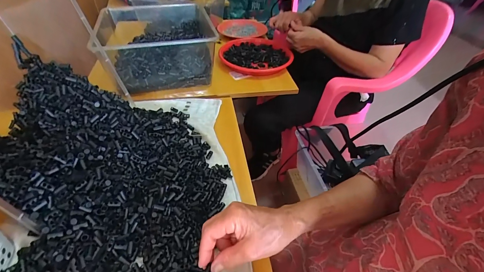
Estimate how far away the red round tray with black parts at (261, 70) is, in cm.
86.6
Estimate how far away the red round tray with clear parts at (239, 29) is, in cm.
108.8
